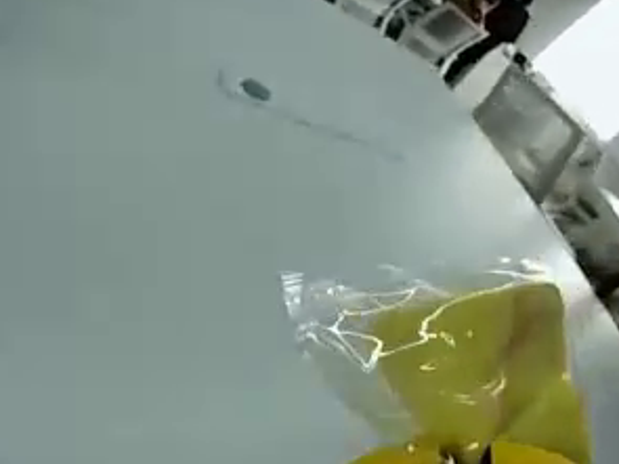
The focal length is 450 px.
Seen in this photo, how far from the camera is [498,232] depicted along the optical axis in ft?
2.009

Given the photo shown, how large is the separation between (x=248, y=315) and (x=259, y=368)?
37 mm

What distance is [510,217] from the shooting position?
687mm

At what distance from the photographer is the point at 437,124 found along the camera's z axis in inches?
30.11

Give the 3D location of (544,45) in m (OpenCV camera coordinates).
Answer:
(2.234, -1.918, 3.708)

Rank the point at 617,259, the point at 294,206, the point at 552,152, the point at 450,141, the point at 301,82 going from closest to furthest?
the point at 294,206 < the point at 301,82 < the point at 450,141 < the point at 552,152 < the point at 617,259

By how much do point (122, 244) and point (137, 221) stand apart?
2.3 cm

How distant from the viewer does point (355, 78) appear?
26.29 inches

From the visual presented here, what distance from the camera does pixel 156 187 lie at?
0.315 meters

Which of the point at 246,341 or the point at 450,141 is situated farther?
the point at 450,141

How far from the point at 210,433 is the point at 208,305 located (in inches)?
3.27

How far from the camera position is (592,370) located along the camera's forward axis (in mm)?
503

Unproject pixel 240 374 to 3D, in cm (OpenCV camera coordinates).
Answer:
(-4.6, 8.4, 26.1)

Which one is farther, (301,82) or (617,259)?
(617,259)

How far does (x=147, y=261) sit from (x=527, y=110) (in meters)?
1.327

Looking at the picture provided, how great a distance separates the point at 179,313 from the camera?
0.869ft

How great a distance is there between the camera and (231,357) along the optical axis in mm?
265

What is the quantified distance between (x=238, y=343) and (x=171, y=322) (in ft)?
0.149

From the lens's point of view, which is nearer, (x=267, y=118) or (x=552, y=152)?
(x=267, y=118)

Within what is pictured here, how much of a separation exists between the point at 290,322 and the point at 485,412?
22.3 centimetres

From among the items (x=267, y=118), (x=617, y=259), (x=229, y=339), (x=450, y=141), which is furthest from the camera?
(x=617, y=259)

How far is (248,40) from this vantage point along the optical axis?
538 mm

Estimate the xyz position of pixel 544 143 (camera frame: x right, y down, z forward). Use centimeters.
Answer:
(76.9, -30.0, 130.7)
